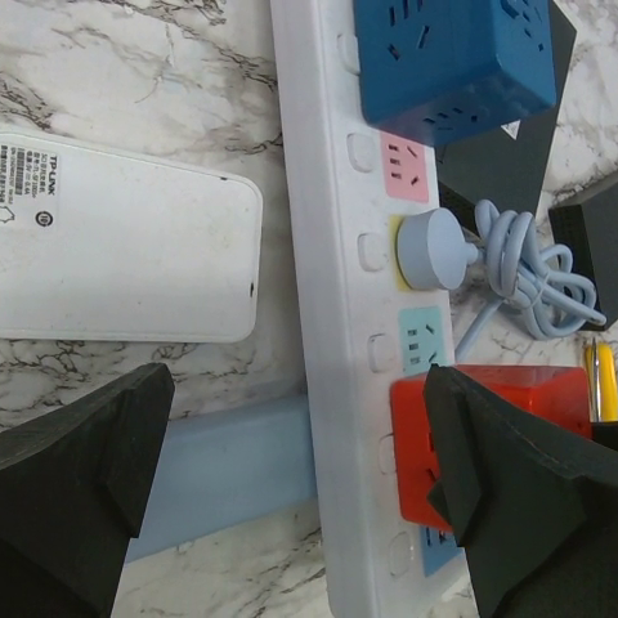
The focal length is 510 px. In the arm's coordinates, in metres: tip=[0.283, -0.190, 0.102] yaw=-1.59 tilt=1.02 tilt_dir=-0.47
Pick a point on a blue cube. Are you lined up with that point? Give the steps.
Blue cube: pixel (453, 70)
Where the gripper would land, going straight down: (187, 358)
Gap right in the image ≈ 0.063 m
Gap up in the image ≈ 0.107 m
Image right, in the arm's axes = (cos(yaw), sin(yaw)) = (cos(-1.59), sin(-1.59)) = (-0.019, -1.000)
Image up, in the arm's axes = (-sin(yaw), cos(yaw)) = (1.000, -0.019)
Move = gap right * image right + gap up * image up = 0.063 * (-0.019, -1.000) + 0.107 * (1.000, -0.019) = (0.106, -0.065) m
Target = tip + move = (0.283, -0.190) + (0.106, -0.065) = (0.389, -0.255) m
Length of the move = sqrt(0.106^2 + (-0.065)^2) = 0.124 m
Lined up (within 0.02 m)? 0.124 >= 0.02, so no
